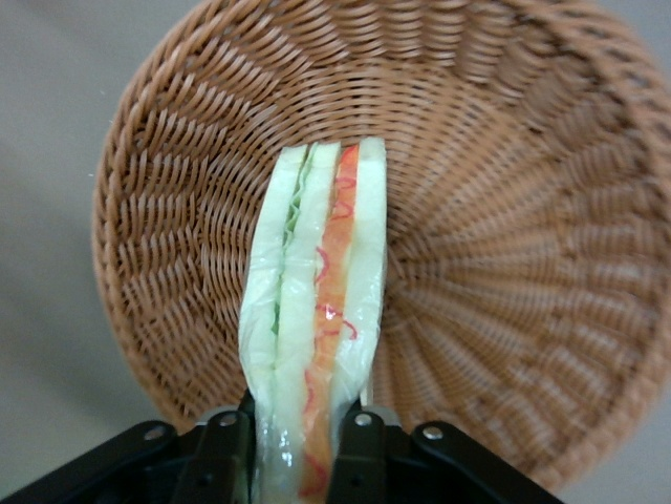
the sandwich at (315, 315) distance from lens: 5.4 inches
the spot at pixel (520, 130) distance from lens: 8.1 inches
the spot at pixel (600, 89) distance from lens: 6.4 inches
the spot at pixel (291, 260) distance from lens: 5.8 inches
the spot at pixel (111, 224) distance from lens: 8.3 inches
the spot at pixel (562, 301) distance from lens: 8.7 inches
